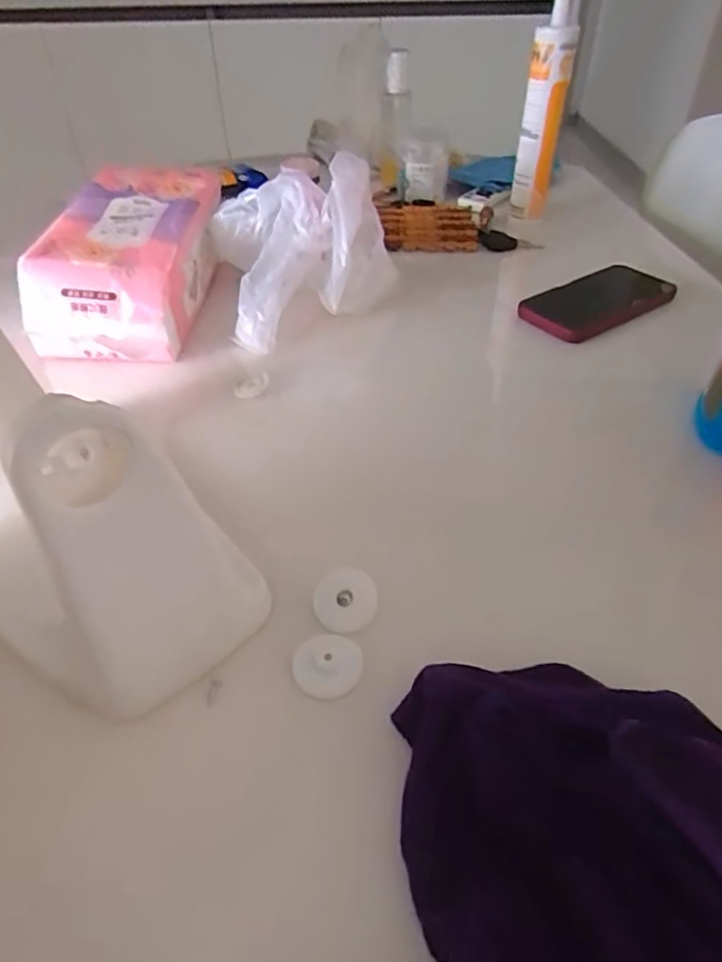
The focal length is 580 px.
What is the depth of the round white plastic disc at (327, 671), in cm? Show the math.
Opposite edges: (291, 667), (362, 667)
Real size across the line of sight ≈ 3.7 cm
Size in pixels = 362 − 291 = 71 px
Depth = focal length × real size ÷ size in pixels = 580 × 3.7 ÷ 71 = 30.2 cm
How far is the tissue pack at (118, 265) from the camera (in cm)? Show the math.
Opposite edges: (16, 265), (215, 265)
Real size across the line of sight ≈ 20.0 cm
Size in pixels = 215 − 16 = 199 px
Depth = focal length × real size ÷ size in pixels = 580 × 20.0 ÷ 199 = 58.3 cm
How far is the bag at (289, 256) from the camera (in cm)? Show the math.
Opposite edges: (293, 168), (333, 315)
Real size across the line of sight ≈ 14.8 cm
Size in pixels = √((333 − 293)² + (315 − 168)²) = 152 px
Depth = focal length × real size ÷ size in pixels = 580 × 14.8 ÷ 152 = 56.5 cm
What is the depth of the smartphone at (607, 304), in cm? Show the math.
Opposite edges: (537, 328), (664, 279)
Real size across the line of sight ≈ 14.1 cm
Size in pixels = √((664 − 537)² + (328 − 279)²) = 136 px
Depth = focal length × real size ÷ size in pixels = 580 × 14.1 ÷ 136 = 60.1 cm
